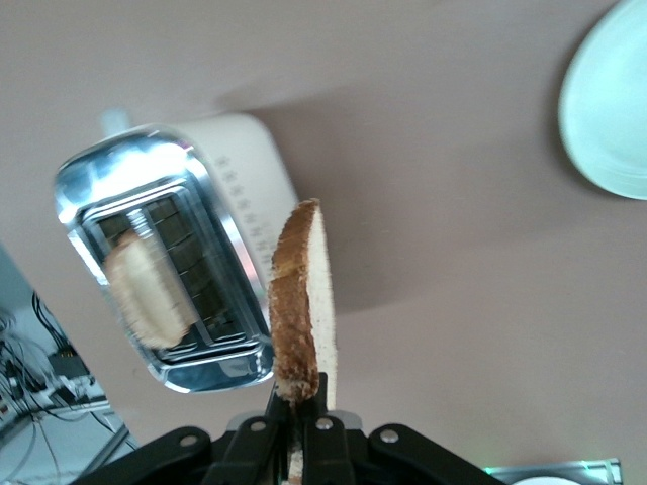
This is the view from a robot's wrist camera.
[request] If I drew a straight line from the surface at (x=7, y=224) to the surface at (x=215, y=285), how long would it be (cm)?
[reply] Roughly 45.4 cm.
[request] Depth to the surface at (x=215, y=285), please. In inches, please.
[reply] It's 13.4 in away.
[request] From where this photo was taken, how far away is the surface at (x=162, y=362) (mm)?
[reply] Roughly 375 mm from the viewpoint.
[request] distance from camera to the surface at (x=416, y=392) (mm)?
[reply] Close to 565 mm.
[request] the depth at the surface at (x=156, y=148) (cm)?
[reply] Depth: 29.4 cm.
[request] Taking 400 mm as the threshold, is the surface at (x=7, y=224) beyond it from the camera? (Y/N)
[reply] Y
